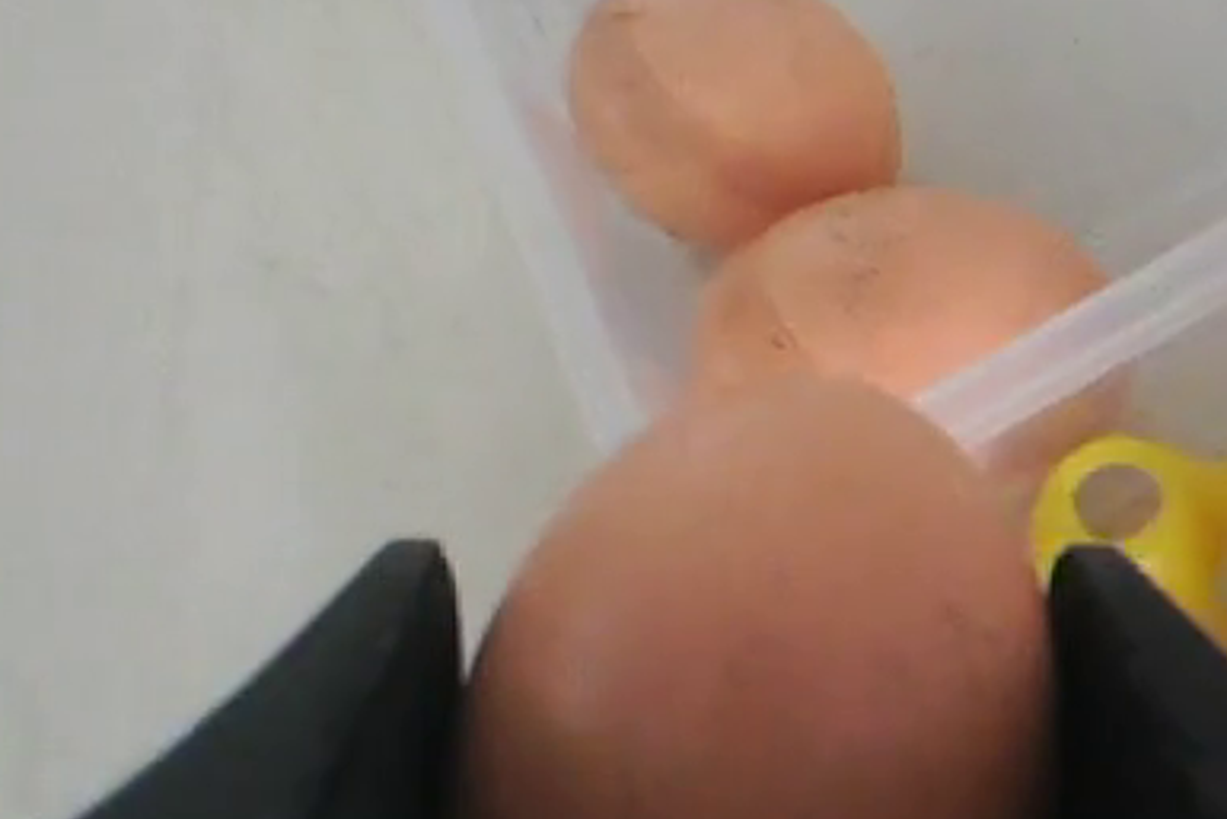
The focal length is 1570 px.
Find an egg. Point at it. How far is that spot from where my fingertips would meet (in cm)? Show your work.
Where the fingertips would meet: pixel (756, 656), depth ≈ 12.0 cm
Egg: pixel (750, 814), depth ≈ 9.4 cm
Ahead = object depth − fingertip depth = 9.4 − 12.0 = -2.6 cm
Right of the fingertips ≈ 0.0 cm
Down from the fingertips ≈ 0.2 cm
Straight-line distance = √(ahead² + right² + down²) = √((-2.6)² + 0.0² + 0.2²) = 2.6 cm
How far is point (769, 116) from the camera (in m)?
0.223
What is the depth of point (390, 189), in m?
0.290
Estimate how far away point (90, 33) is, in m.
0.338
